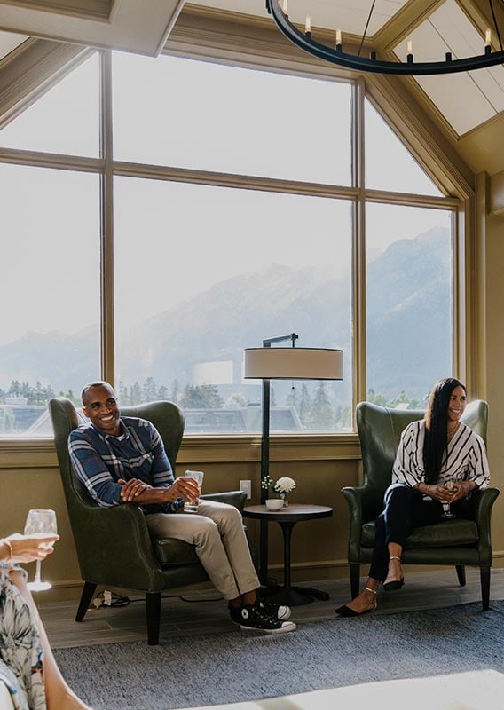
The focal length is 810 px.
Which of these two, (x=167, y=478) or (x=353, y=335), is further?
(x=353, y=335)

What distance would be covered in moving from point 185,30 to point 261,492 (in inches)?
105

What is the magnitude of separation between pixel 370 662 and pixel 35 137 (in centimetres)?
318

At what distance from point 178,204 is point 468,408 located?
6.94 ft

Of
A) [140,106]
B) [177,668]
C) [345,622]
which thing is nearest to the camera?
[177,668]

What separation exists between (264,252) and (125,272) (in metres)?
0.88

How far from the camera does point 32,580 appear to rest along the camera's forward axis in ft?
15.0

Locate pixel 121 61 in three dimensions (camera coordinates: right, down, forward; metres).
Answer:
(-0.75, -1.69, 4.67)

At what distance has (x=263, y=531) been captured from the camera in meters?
4.38

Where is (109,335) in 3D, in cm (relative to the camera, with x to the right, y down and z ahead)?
(-79, -11, 450)

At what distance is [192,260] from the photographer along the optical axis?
477cm

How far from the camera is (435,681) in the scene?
9.84 ft

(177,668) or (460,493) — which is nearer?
(177,668)

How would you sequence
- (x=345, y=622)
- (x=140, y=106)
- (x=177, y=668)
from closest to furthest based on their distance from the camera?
(x=177, y=668)
(x=345, y=622)
(x=140, y=106)

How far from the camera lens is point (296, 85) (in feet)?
16.6

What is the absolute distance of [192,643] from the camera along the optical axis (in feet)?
11.5

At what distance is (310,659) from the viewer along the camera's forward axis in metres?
3.25

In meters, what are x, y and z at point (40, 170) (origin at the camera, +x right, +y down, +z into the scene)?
(-1.16, -1.01, 4.45)

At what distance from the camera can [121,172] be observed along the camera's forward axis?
4.57 meters

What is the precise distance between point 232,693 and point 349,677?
0.46m

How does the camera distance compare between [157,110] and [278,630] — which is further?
[157,110]

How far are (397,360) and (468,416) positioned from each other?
620 millimetres

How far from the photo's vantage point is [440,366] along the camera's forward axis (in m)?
5.34
